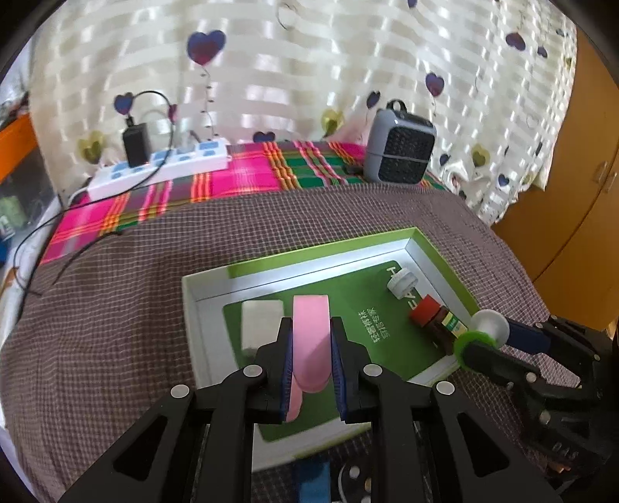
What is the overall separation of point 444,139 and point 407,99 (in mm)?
163

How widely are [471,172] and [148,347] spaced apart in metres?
0.854

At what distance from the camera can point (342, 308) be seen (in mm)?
206

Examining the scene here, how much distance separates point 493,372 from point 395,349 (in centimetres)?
9.9

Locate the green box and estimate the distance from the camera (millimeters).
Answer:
(437, 263), 226 millimeters

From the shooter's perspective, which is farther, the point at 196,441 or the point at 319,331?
the point at 319,331

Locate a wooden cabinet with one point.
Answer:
(573, 194)

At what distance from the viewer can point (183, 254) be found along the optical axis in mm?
221

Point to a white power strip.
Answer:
(163, 170)

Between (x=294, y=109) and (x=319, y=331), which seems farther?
(x=294, y=109)

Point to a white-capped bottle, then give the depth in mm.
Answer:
(402, 283), 206 mm

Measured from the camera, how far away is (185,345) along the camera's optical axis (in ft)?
0.541

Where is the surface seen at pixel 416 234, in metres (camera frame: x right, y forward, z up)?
(0.121, 0.246, 0.032)

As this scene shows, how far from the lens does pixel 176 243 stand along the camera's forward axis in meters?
0.228

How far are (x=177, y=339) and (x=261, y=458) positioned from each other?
0.113 meters

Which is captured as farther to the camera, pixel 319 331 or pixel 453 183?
pixel 453 183

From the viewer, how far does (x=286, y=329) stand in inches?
4.18

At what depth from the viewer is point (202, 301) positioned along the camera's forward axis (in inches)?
7.54

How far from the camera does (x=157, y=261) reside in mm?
209

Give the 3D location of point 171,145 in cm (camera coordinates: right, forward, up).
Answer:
(-24.7, 33.9, 21.2)

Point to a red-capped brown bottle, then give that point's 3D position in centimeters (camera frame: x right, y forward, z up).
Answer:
(430,315), at (10.4, 18.2, -4.5)

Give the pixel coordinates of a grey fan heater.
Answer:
(400,153)

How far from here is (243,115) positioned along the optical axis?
369 mm
